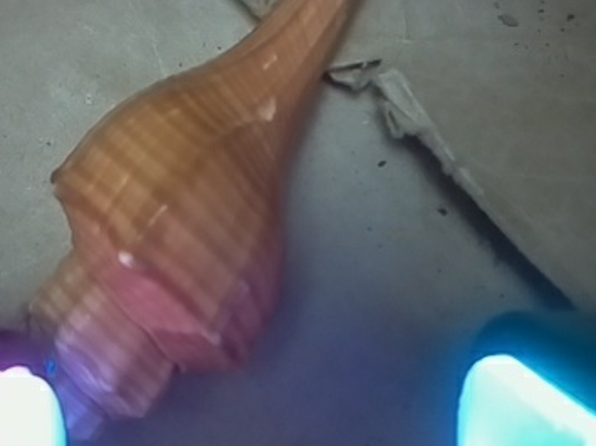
Operator: What's the camera's distance to the point at (x=595, y=72)?
Robot: 9.6 centimeters
Operator: Distance of the point at (x=595, y=72) relative to the point at (x=115, y=433)?
Robot: 9.8 centimeters
Operator: Now find how far the point at (x=266, y=384) is from the point at (x=563, y=14).
Robot: 8.0 centimeters
Operator: Report the depth value at the point at (x=115, y=433).
Robot: 8.1 centimeters
